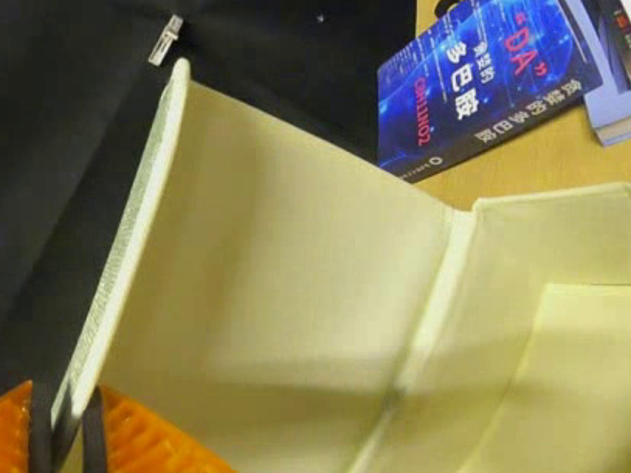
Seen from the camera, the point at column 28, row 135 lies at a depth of 25.9 inches.
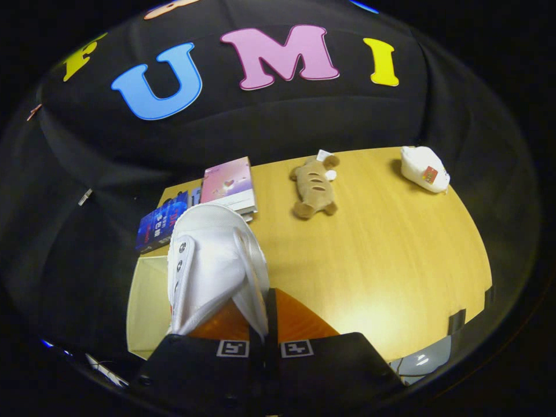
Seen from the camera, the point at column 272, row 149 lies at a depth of 29.0 inches.
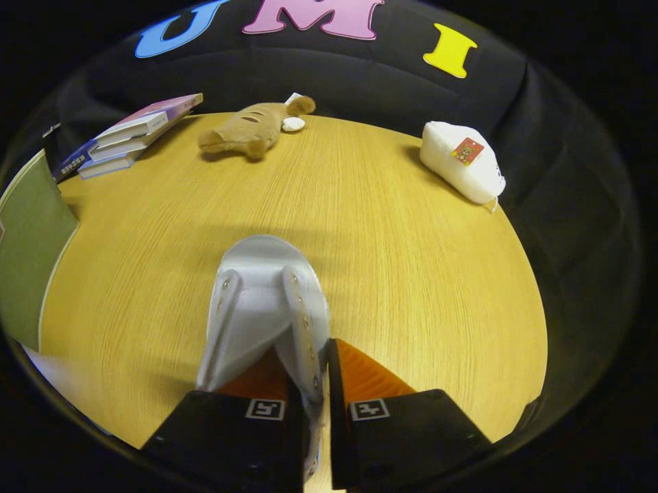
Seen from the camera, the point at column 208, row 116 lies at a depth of 17.4 inches.
